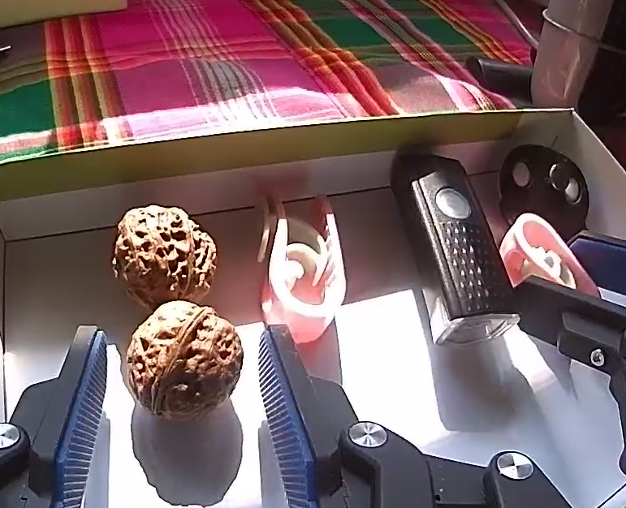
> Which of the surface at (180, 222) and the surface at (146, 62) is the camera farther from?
the surface at (146, 62)
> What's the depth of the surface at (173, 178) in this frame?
0.148 m
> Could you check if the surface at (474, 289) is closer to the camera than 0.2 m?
yes
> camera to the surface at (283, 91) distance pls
0.221 m
